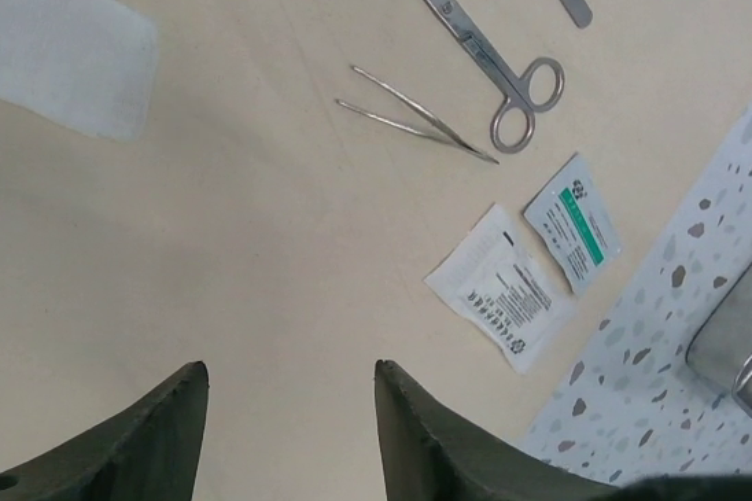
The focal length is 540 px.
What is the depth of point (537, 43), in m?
0.269
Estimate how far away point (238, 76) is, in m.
0.216
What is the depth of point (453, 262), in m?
0.301
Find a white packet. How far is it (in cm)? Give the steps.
Position in the image: (491, 282)
Endpoints: (475, 324), (534, 263)
Span in pixels = sqrt((534 - 475)^2 + (324 - 263)^2) = 85 px
Physical span: about 5.2 cm
Distance from the camera = focal length * physical span / span in pixels = 540 * 5.2 / 85 = 33.0 cm
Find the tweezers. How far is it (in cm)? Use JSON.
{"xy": [452, 139], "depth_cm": 27.0}
